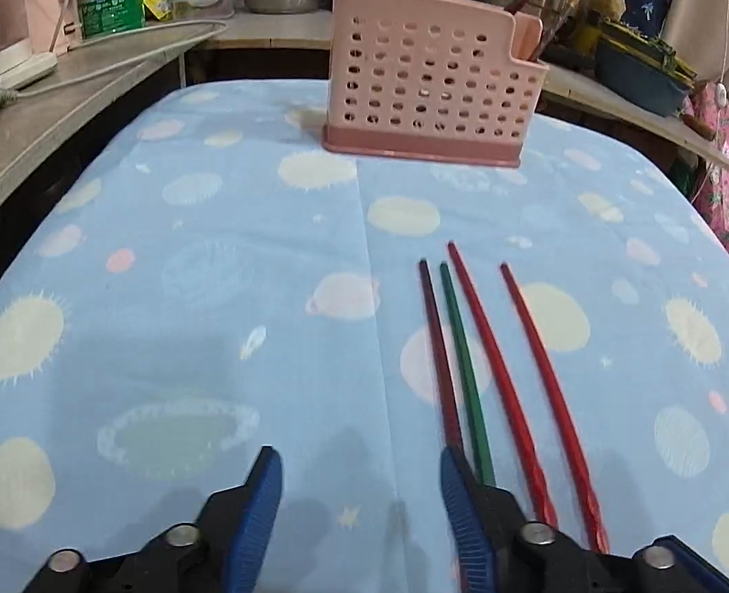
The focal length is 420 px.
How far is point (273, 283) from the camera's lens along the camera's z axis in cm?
23.0

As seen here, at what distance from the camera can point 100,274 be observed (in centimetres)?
22.3

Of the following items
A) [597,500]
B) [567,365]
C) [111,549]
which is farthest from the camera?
[567,365]

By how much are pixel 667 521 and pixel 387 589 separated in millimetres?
149

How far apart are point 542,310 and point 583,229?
122 millimetres

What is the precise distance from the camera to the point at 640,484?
0.541 ft

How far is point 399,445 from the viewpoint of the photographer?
17.3 centimetres

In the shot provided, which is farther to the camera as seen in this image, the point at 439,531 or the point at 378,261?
the point at 378,261

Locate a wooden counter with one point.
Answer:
(16, 123)

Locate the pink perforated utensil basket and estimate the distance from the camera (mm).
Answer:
(425, 99), 317 mm

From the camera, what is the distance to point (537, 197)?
33.6cm

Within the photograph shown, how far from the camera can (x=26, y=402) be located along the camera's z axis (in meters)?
0.158

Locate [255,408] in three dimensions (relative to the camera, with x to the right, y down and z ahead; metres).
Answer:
(-0.048, 0.049, 0.177)

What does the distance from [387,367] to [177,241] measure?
15.5cm

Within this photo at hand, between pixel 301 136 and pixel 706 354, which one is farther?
pixel 301 136

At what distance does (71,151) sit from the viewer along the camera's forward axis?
336 millimetres

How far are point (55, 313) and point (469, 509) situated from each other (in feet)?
0.782

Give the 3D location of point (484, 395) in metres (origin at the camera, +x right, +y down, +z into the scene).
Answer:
(0.058, 0.047, 0.194)

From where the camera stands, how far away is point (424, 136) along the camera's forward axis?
341 millimetres
